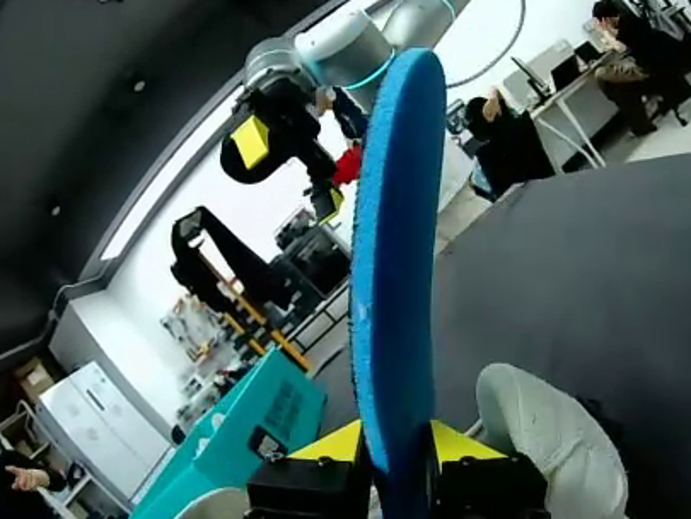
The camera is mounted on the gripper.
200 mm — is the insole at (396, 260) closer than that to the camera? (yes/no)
Yes
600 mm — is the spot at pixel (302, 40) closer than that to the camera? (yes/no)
Yes
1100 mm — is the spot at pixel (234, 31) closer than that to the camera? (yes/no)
No
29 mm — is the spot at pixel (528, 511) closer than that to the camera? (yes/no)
No
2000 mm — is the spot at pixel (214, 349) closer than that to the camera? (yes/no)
No
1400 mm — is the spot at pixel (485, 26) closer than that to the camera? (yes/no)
No
